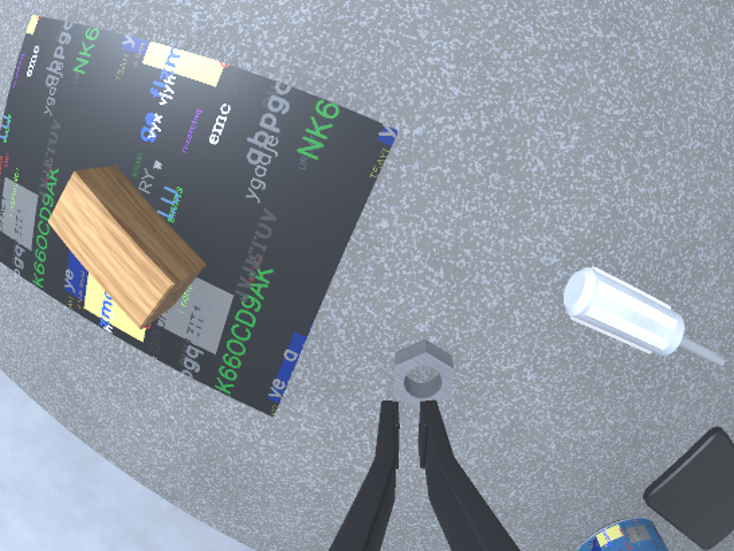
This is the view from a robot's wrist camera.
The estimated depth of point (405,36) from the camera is 15.0 cm.
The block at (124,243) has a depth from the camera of 13.8 cm.
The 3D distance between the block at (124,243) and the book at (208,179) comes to 4.3 cm.
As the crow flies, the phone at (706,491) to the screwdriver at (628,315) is 18.2 cm.
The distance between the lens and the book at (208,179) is 15.8 cm.
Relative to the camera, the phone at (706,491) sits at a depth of 19.2 cm.
